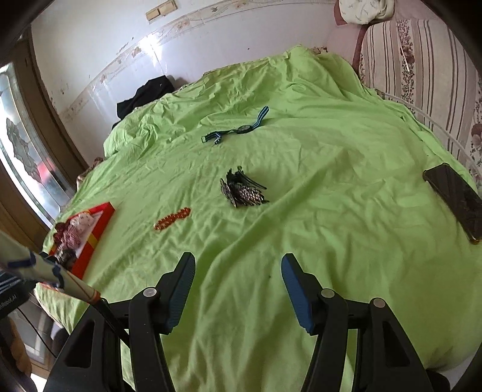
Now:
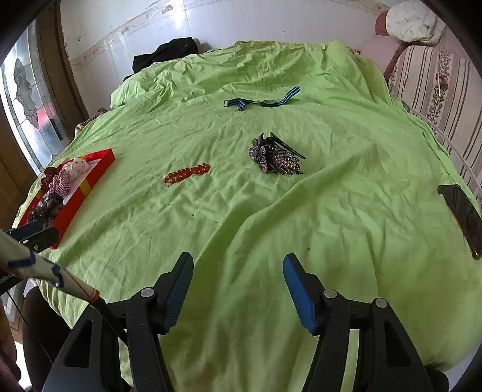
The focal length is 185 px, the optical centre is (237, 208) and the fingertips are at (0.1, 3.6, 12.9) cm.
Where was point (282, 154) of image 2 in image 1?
[247, 188]
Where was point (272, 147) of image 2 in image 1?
[237, 183]
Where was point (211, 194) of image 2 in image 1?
[192, 236]
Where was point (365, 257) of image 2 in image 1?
[324, 278]
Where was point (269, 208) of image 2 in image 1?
[234, 244]
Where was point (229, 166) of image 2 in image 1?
[206, 207]
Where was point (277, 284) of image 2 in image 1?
[242, 310]
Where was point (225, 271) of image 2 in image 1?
[200, 303]
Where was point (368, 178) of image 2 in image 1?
[336, 190]
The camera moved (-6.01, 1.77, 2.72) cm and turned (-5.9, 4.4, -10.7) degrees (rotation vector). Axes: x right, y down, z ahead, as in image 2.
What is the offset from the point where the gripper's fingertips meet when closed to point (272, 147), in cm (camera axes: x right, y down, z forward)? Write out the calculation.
In image 1: (237, 183)
Lens distortion: small
Without the rotation = (237, 183) rotated by (5.9, -4.4, 10.7) degrees = (229, 162)
Disparity in x = 229 − 272 = -43 px
Pixels from centre = 229 − 237 = -8 px
Depth = (focal length × move right − pixels from centre × move ahead) / disparity = (185 × (-6.01) − (-8) × 2.72) / (-43) = (-1111.85 − (-21.76)) / (-43) = -1090.09 / (-43) = 25.4 cm
Right of the camera ≈ 5.0 cm
Down from the camera ≈ -8.7 cm
Offset = (right, down, depth) − fingertips = (5.0, -8.7, 25.4) − (0.1, 3.6, 12.9) = (4.9, -12.3, 12.5) cm
Would the fingertips close on that exact spot? no
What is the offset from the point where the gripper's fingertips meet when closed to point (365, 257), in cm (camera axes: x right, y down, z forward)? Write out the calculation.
In image 1: (324, 278)
Lens distortion: too large to triangulate
Estimated depth ≈ 13.7 cm
Right of the camera ≈ 11.9 cm
Down from the camera ≈ 4.6 cm
Offset = (right, down, depth) − fingertips = (11.9, 4.6, 13.7) − (0.1, 3.6, 12.9) = (11.8, 1.0, 0.8) cm
Would the fingertips close on that exact spot? no
